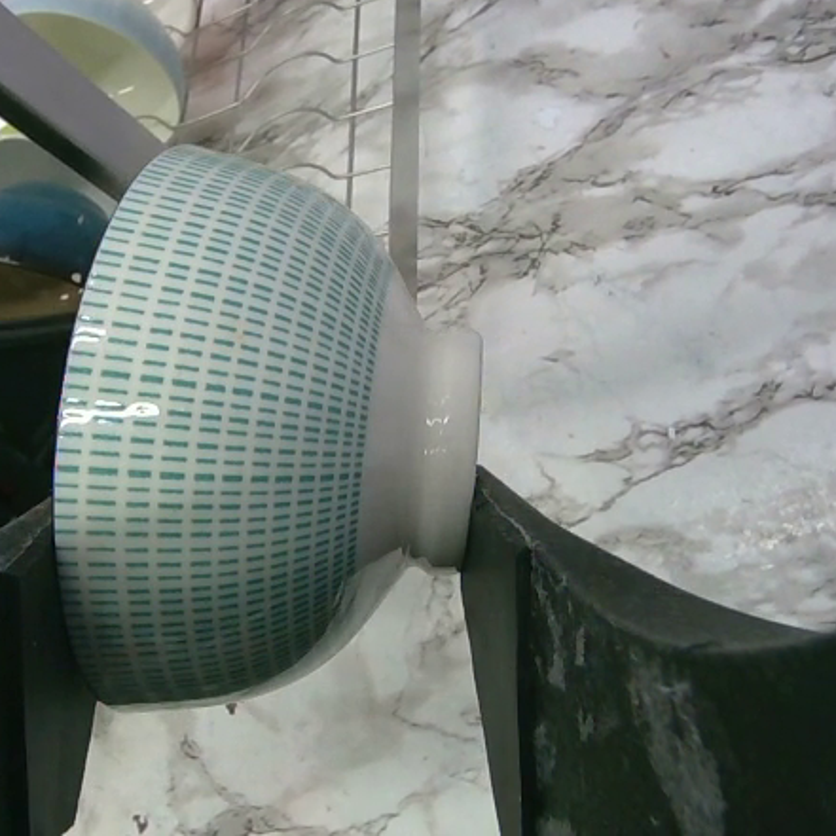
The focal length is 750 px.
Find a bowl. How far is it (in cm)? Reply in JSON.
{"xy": [268, 442], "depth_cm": 10.6}
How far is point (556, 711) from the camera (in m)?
0.082
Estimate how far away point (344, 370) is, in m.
0.114
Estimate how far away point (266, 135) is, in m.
0.492
